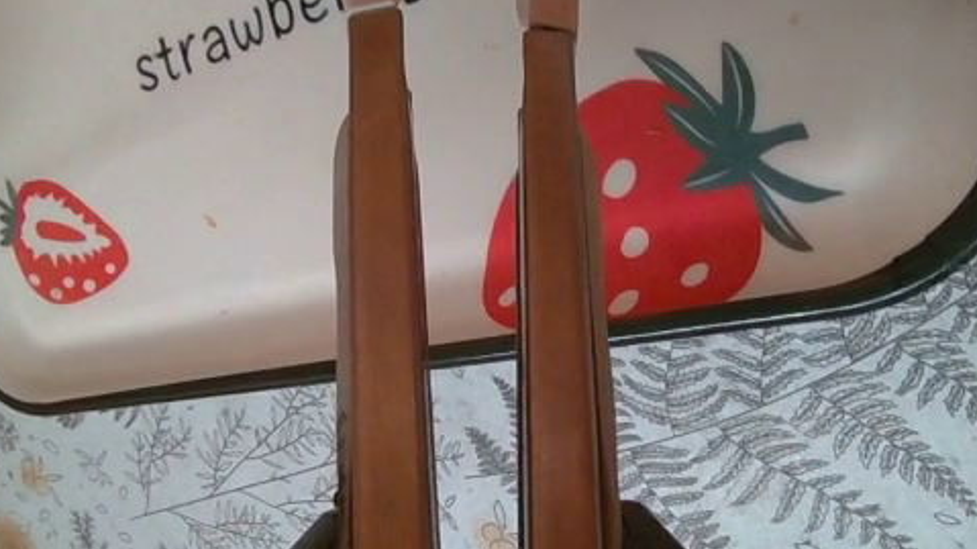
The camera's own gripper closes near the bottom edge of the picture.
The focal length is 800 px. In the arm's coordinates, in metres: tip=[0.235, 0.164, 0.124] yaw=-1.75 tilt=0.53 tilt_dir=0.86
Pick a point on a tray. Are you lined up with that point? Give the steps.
Tray: at (820, 56)
Where the gripper would land: (480, 545)
Gap right in the image ≈ 0.026 m
Gap up in the image ≈ 0.062 m
Image right, in the arm's axes = (cos(yaw), sin(yaw)) = (cos(-1.75), sin(-1.75)) = (-0.178, -0.984)
Image up, in the arm's axes = (-sin(yaw), cos(yaw)) = (0.984, -0.178)
Move = gap right · image right + gap up · image up = 0.026 · (-0.178, -0.984) + 0.062 · (0.984, -0.178) = (0.056, -0.037) m
Target = tip + move = (0.235, 0.164) + (0.056, -0.037) = (0.291, 0.127) m
Distance to move = √(0.056² + (-0.037)²) = 0.067 m
Lined up (within 0.02 m)? 0.067 ≥ 0.02, so no
